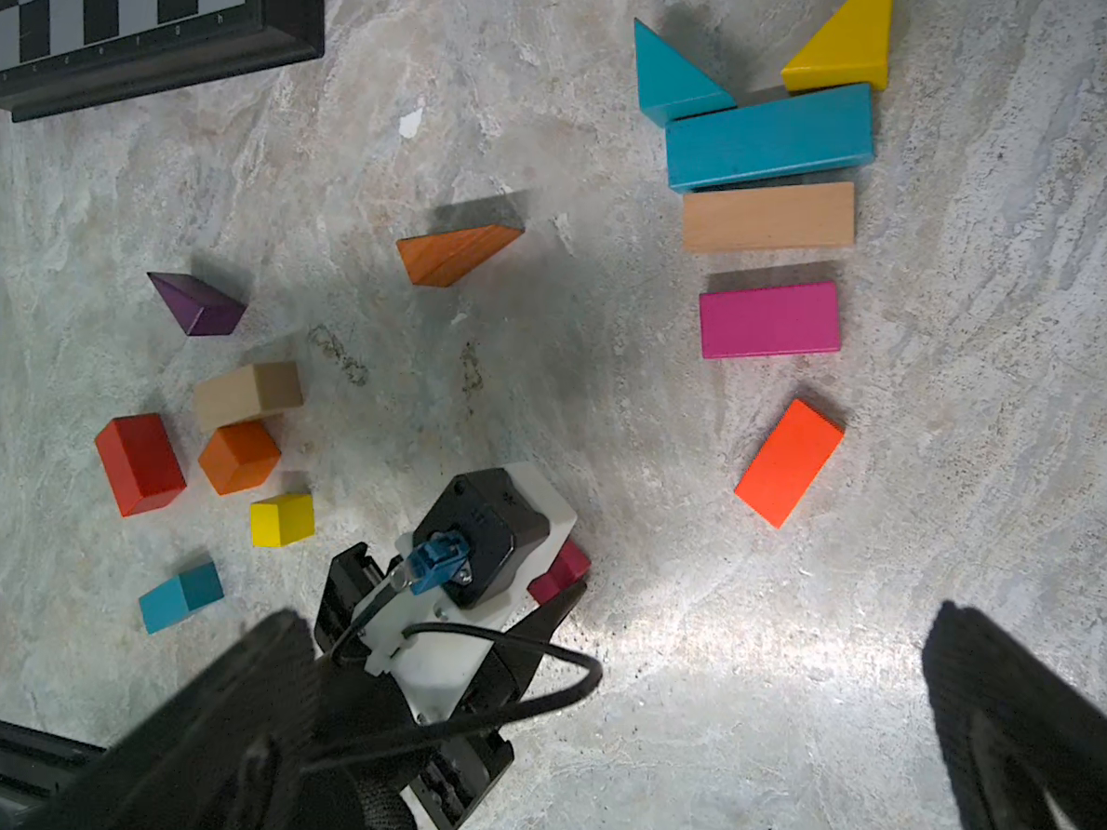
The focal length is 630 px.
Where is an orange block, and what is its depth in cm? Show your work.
Location: (798, 448)
Edge pixels: (755, 510), (821, 415)
Apparent span = sqrt((821 - 755)^2 + (510 - 415)^2) = 116 px
True span: about 4.9 cm
Depth = focal length * true span / apparent span = 630 * 4.9 / 116 = 26.6 cm
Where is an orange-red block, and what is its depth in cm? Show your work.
Location: (135, 448)
Edge pixels: (124, 417), (157, 508)
Apparent span = sqrt((157 - 124)^2 + (508 - 417)^2) = 97 px
True span: about 6.2 cm
Depth = focal length * true span / apparent span = 630 * 6.2 / 97 = 40.3 cm
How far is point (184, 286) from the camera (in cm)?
40.9
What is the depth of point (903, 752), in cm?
26.5
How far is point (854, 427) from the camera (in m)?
0.275
